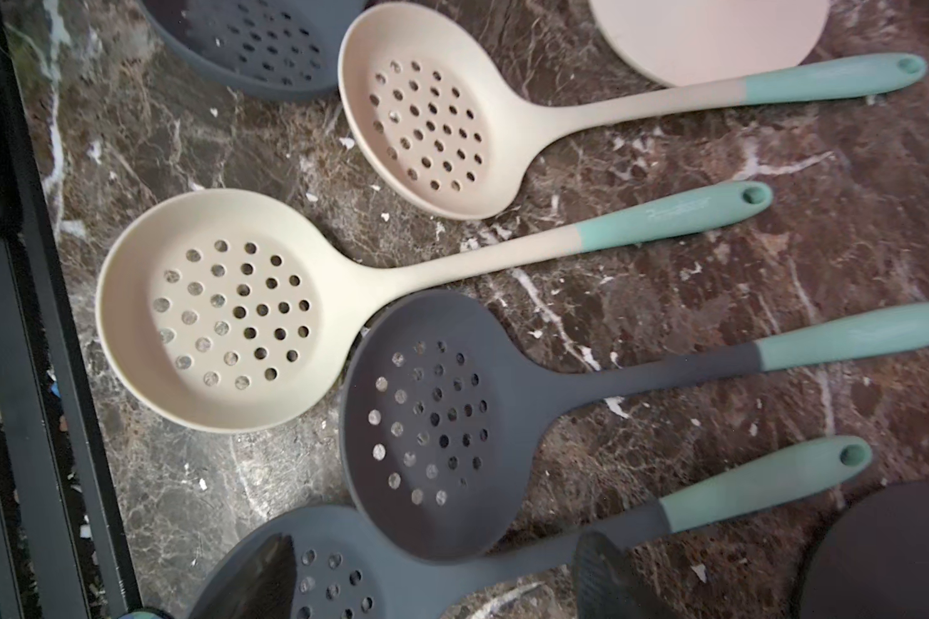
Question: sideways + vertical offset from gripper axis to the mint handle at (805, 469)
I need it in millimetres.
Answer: 175 mm to the right, 62 mm down

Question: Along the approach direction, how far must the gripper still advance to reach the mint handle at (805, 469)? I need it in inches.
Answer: About 3.3 in

